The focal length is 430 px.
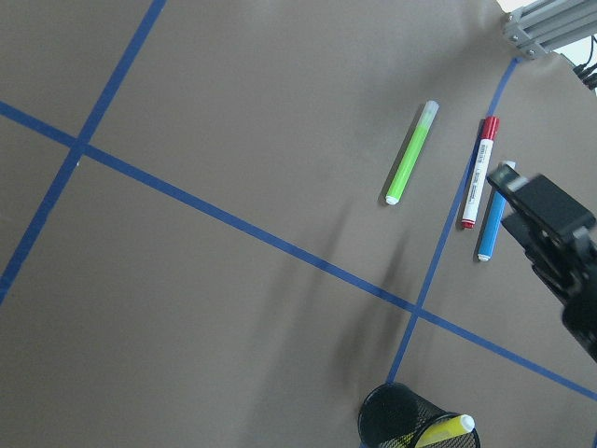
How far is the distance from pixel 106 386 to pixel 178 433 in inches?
3.29

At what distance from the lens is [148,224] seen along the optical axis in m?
0.406

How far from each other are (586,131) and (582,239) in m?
0.402

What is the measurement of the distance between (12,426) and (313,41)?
46.3 cm

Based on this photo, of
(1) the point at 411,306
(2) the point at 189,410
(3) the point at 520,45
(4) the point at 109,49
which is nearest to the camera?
(4) the point at 109,49

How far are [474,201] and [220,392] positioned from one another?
370 millimetres

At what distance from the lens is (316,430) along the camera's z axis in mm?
473

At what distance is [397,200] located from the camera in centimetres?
49.7

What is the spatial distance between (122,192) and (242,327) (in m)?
0.175

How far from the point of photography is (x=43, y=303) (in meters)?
0.374

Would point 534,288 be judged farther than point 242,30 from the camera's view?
Yes

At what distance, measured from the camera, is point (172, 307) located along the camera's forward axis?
1.361 feet

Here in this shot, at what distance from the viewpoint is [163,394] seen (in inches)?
16.26

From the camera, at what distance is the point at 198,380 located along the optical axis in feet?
1.395

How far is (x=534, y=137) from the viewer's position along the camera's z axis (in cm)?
59.1

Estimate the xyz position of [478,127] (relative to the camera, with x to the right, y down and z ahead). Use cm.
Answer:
(23.1, -12.6, 55.3)

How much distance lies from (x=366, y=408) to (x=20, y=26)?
1.653 feet

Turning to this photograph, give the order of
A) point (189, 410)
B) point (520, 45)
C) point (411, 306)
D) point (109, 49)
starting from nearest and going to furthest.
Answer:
point (109, 49) < point (189, 410) < point (411, 306) < point (520, 45)

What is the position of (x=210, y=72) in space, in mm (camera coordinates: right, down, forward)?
(-87, -151, 425)

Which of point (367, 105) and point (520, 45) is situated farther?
point (520, 45)

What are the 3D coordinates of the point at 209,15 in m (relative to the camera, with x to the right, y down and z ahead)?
(-0.087, -0.206, 0.424)

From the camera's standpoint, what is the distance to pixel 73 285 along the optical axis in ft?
1.255

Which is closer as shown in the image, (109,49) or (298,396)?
(109,49)
